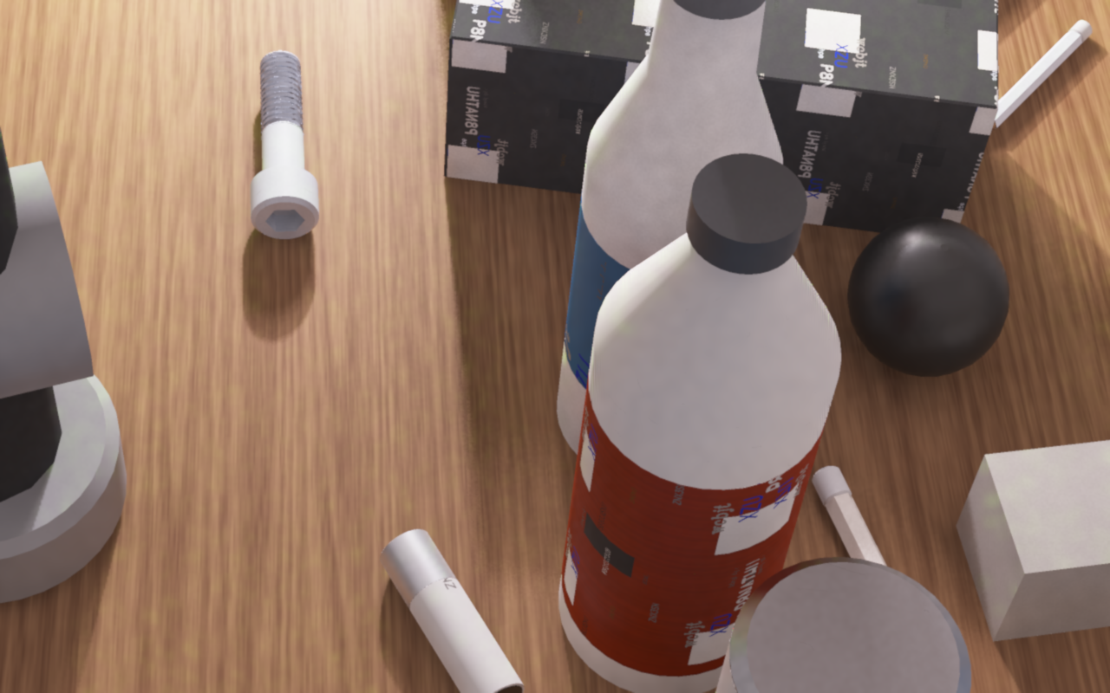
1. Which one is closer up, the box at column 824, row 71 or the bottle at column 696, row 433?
The bottle
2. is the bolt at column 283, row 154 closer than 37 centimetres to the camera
No
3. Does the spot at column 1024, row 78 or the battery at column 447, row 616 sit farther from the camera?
The spot at column 1024, row 78
